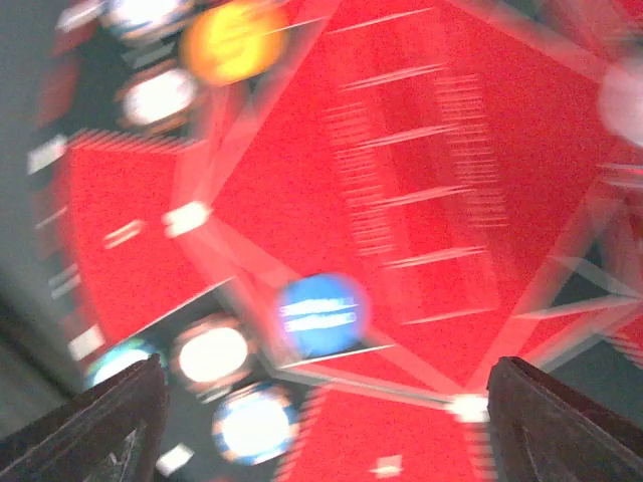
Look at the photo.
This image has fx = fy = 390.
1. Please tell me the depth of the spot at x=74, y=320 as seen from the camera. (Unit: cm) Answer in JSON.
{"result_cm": 25.4}
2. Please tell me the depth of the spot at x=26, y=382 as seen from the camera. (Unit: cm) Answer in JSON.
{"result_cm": 25.8}
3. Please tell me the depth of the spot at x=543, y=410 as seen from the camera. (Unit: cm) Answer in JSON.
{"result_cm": 7.1}
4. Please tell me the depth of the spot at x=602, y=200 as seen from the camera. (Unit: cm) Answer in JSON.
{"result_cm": 22.4}
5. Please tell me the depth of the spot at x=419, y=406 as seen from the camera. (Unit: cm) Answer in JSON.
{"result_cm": 23.4}
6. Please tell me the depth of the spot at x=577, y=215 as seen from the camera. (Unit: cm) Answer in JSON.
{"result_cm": 22.5}
